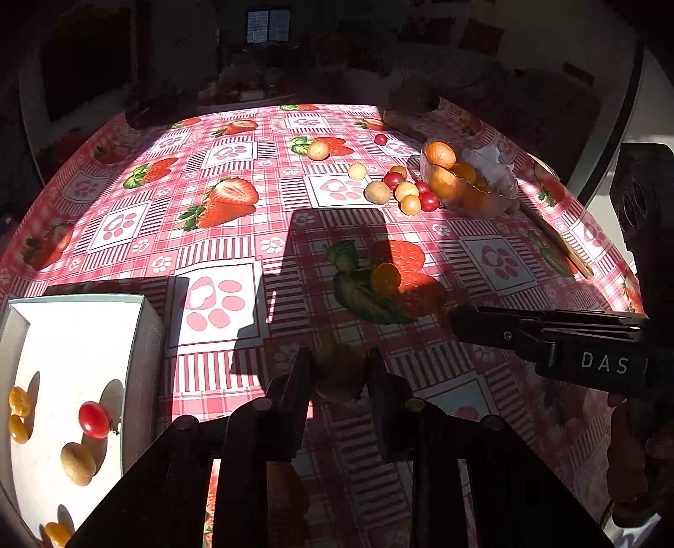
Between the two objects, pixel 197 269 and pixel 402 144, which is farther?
pixel 402 144

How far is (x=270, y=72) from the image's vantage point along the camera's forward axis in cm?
139.0

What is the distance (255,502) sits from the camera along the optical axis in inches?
1.55

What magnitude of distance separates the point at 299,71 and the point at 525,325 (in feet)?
8.02

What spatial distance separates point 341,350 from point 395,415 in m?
0.04

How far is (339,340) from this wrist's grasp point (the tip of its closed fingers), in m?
0.02

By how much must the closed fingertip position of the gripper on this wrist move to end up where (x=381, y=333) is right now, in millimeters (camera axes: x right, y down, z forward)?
(27, -7, 30)

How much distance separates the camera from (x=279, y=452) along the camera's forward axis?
0.06 meters

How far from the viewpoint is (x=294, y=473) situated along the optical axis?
10.5cm

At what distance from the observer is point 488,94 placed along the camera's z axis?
38.24 inches

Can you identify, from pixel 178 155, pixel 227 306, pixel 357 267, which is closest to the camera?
pixel 227 306

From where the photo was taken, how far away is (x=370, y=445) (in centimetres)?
11.8

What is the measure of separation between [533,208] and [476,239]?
190 millimetres

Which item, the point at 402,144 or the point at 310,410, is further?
the point at 402,144

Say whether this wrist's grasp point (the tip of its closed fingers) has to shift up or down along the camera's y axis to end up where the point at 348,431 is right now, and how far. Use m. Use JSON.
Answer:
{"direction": "down", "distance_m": 0.041}

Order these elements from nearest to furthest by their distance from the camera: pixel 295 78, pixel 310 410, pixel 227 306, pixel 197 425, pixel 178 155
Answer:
pixel 197 425 < pixel 310 410 < pixel 227 306 < pixel 178 155 < pixel 295 78

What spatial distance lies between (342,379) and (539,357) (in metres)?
0.08

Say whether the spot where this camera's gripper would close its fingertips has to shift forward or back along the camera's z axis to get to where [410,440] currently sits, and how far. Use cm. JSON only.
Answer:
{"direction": "back", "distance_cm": 6.5}

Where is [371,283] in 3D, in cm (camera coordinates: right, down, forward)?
(2.2, -0.3, 18.3)

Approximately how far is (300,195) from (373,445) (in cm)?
21.9

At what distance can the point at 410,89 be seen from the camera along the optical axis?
3.657 ft

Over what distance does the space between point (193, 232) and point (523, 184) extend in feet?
1.59

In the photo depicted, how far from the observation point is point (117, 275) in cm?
16.1

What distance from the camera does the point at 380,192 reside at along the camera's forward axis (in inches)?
9.01

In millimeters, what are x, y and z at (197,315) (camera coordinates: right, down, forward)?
(-93, 18, 151)

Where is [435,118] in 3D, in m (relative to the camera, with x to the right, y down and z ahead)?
(0.229, -0.405, 0.496)

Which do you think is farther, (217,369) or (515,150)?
(515,150)
